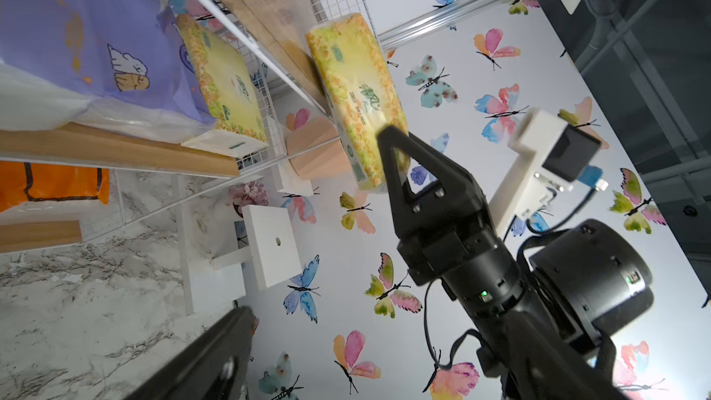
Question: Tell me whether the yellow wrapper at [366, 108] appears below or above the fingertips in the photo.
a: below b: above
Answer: b

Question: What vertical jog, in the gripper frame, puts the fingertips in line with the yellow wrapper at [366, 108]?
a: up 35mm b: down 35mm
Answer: a

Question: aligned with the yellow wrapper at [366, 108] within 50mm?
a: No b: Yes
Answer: b

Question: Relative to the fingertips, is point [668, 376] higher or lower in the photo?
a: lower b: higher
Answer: a

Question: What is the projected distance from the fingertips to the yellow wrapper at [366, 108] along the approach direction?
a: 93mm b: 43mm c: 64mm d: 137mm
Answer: d

